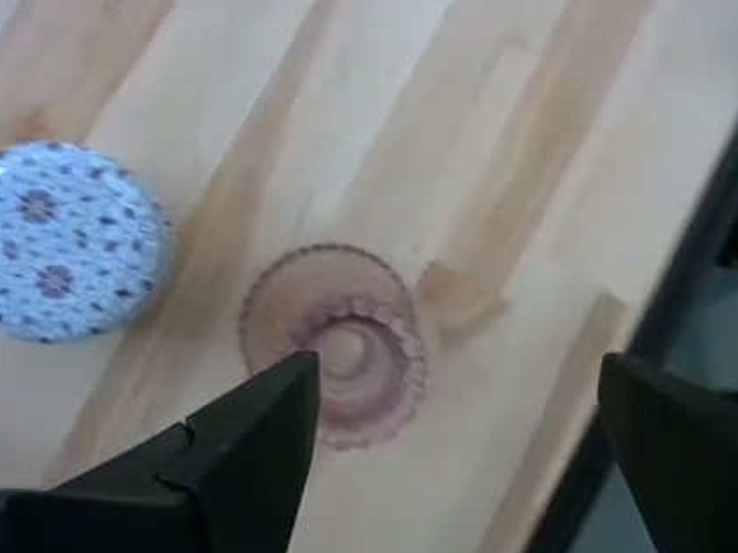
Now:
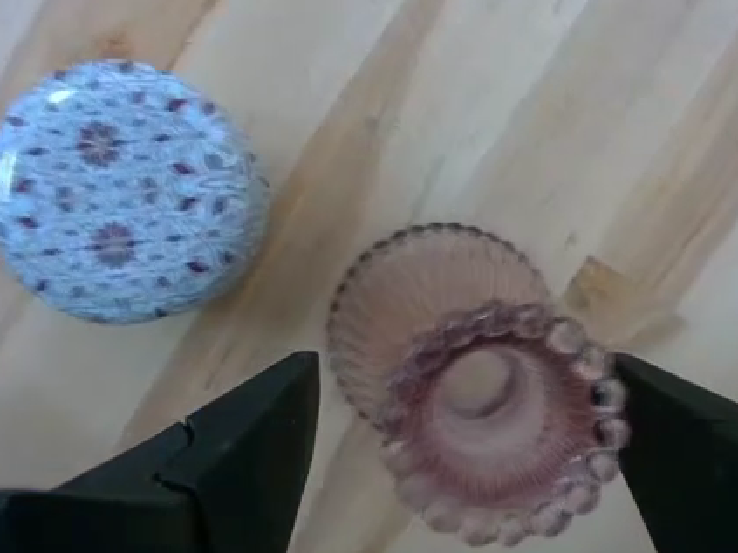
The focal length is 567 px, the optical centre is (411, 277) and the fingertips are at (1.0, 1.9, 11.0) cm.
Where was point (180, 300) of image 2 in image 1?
[111, 320]
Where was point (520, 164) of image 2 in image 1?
[374, 195]
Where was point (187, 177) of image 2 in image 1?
[110, 226]
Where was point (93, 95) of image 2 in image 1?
[28, 169]
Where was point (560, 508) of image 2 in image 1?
[385, 421]
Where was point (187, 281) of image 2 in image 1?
[116, 305]
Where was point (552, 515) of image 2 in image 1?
[380, 426]
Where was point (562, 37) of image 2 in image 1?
[396, 96]
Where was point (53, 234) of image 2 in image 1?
[3, 277]
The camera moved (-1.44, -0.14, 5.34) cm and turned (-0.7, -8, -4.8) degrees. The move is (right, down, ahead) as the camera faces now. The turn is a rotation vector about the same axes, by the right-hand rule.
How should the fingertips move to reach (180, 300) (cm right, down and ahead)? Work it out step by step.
Match in image 1: (111, 320)
Lens distortion: small, but the point shifts too little to triangulate reliably
Estimated depth: about 13.5 cm
Right of the camera = (x - centre x) * depth / focal length = (180 - 411) * 13.5 / 567 = -5.5 cm
Down from the camera = (y - centre y) * depth / focal length = (300 - 277) * 13.5 / 567 = 0.5 cm
Offset = (right, down, depth) - fingertips = (-5.5, 0.5, 13.5) - (1.0, 1.9, 11.0) = (-6.5, -1.4, 2.5) cm
Is that point where the fingertips would close? no
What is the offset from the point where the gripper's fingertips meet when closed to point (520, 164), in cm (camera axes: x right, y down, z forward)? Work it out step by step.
Match in image 1: (374, 195)
Lens distortion: small
With the camera's turn undone = (374, 195) rotated by (0.7, 8, 4.8) degrees = (461, 188)
Parallax in x = 461 - 520 = -59 px
Pixels from centre = 461 - 411 = 50 px
Depth = (focal length * move right - pixels from centre * move ahead) / parallax = (567 * (-1.44) - 50 * 5.34) / (-59) = (-816.48 - 267) / (-59) = -1083.48 / (-59) = 18.4 cm
Right of the camera = (x - centre x) * depth / focal length = (520 - 411) * 18.4 / 567 = 3.5 cm
Down from the camera = (y - centre y) * depth / focal length = (164 - 277) * 18.4 / 567 = -3.7 cm
Offset = (right, down, depth) - fingertips = (3.5, -3.7, 18.4) - (1.0, 1.9, 11.0) = (2.5, -5.6, 7.4) cm
Is that point where the fingertips would close? no
